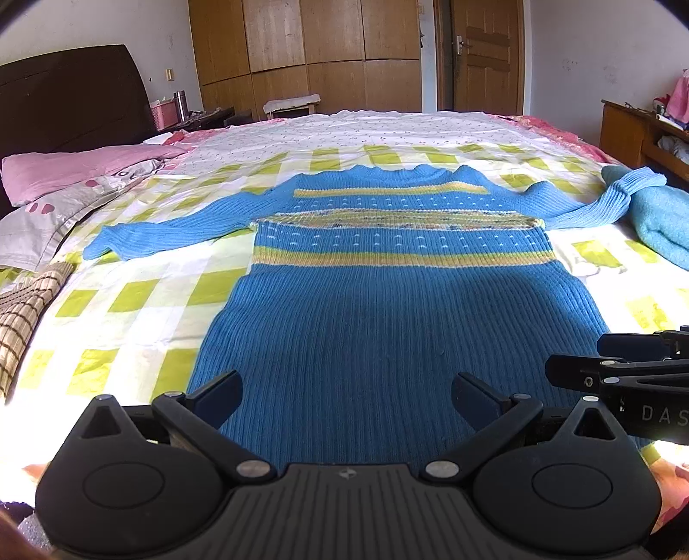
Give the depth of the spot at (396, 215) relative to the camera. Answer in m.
0.366 meters
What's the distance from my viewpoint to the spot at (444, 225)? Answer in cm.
34.1 centimeters
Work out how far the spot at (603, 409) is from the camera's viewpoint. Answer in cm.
7.0 centimeters
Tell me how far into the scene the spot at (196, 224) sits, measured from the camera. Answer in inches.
14.5 inches
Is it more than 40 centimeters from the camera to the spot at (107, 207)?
yes
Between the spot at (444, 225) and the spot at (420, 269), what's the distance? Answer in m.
0.084 meters
